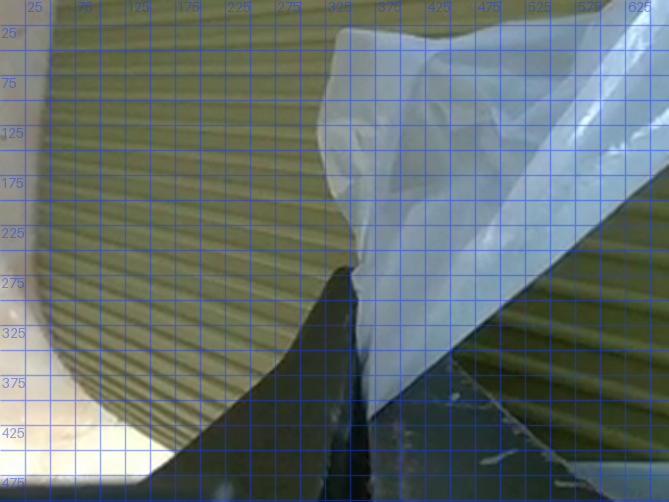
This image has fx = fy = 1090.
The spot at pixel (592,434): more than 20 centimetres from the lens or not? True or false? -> false
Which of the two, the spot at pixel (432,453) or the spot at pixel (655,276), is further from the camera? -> the spot at pixel (655,276)
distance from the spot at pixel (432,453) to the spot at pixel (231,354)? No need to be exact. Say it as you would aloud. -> eleven centimetres
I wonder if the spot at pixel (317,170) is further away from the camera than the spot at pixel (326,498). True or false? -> true
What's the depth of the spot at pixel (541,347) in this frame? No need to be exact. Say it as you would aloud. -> thirteen centimetres
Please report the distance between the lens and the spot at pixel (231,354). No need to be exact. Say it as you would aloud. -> twenty centimetres
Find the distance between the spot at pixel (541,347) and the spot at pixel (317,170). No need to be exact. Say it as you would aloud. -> six centimetres
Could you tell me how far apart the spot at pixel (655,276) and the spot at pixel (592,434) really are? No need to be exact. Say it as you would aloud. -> two centimetres
